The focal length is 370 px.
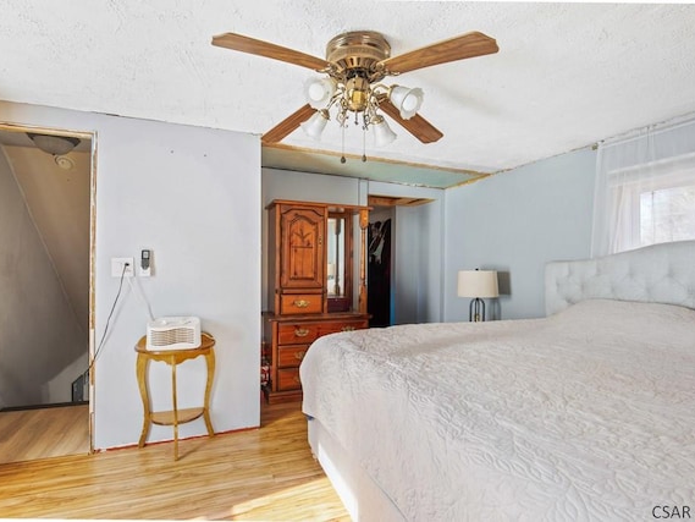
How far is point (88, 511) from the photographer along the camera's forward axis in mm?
1673

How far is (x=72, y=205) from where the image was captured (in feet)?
10.7

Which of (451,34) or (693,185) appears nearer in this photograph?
(451,34)

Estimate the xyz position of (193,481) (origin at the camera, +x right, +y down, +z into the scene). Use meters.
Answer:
(-0.81, 1.16, 1.93)

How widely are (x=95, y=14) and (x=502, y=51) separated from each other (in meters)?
1.57

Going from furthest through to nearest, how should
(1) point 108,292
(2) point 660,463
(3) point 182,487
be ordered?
(1) point 108,292
(3) point 182,487
(2) point 660,463

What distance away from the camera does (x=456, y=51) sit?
1.22 meters

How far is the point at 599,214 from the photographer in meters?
2.61

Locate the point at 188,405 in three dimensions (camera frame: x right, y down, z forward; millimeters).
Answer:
(-1058, 959, 2441)

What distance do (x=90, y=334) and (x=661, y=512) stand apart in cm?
265

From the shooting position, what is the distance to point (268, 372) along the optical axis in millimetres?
3268

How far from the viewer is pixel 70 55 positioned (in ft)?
5.19

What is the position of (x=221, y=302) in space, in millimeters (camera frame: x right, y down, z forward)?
(-872, 288, 2540)

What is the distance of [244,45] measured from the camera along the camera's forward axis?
3.93 feet

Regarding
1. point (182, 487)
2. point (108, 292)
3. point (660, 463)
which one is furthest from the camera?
point (108, 292)

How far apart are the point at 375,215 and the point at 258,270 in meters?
2.91

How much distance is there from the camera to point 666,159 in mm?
2305

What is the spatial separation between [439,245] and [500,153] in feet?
4.87

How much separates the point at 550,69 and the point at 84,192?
3566mm

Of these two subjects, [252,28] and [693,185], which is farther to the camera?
[693,185]

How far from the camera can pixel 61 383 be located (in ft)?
13.2

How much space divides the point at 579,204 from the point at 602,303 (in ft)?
2.77

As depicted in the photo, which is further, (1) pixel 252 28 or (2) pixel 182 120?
(2) pixel 182 120
